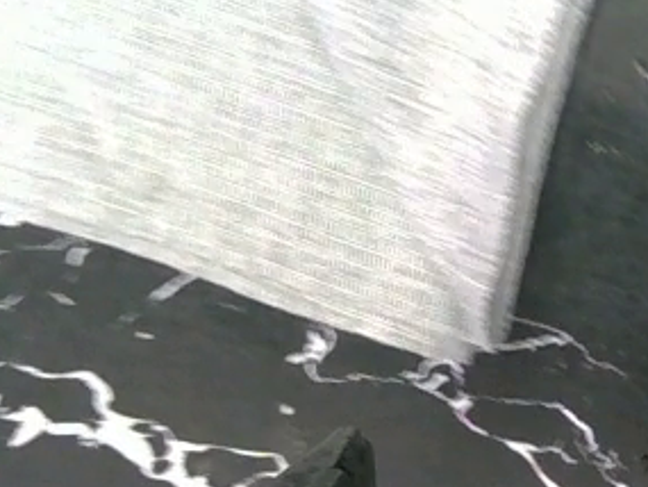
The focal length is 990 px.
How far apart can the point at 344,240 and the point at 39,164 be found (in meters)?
0.073

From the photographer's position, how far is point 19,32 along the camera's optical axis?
23.9 cm

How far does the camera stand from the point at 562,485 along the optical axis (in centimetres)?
24.3

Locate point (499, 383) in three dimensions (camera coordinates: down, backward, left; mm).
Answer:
(35, -239, -43)

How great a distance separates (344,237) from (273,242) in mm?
17

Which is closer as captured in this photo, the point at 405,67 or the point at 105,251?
the point at 405,67

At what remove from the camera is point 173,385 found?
0.261 metres

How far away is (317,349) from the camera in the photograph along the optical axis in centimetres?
24.8

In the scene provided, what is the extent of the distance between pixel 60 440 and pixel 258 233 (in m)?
0.084

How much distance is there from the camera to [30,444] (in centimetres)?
27.6

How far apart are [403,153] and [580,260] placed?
0.048m

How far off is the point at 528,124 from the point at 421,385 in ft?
0.234

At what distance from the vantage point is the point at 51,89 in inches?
9.48

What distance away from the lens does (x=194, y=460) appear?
26.6 cm

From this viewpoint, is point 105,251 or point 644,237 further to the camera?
point 105,251

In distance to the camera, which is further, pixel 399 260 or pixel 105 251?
pixel 105 251

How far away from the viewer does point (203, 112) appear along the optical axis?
234 mm

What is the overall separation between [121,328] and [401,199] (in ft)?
0.267

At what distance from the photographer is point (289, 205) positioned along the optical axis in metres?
0.234

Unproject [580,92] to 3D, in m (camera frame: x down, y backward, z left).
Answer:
(-0.034, -0.215, -0.057)

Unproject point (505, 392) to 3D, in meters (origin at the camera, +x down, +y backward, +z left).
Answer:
(0.037, -0.239, -0.045)
